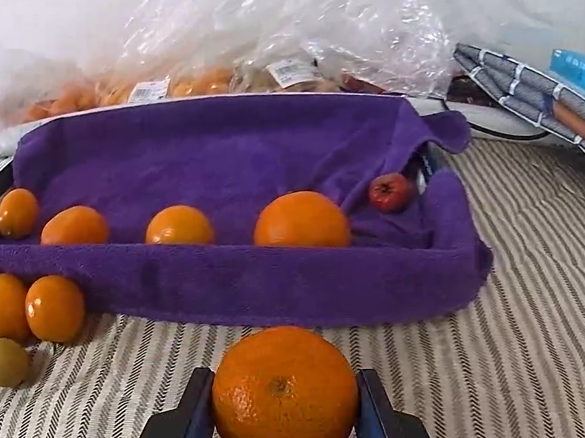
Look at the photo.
Of the small red fruit at x=392, y=191 and the orange at x=282, y=390, the larger object in real life is the orange.
If the robot picked up the small red fruit at x=392, y=191, it would carry it to the purple towel at x=223, y=155 by moving it to the left in the frame.
Distance to the camera of the orange at x=282, y=390, compared with the small red fruit at x=392, y=191: closer.
The position of the purple towel at x=223, y=155, relative to the orange at x=282, y=390 in the camera's left/right, up/down and forward/back directions, is 0.046m left, 0.121m up and 0.200m forward.
Toward the small red fruit at x=392, y=191, the orange at x=282, y=390 must move in the image in this vertical direction: up.
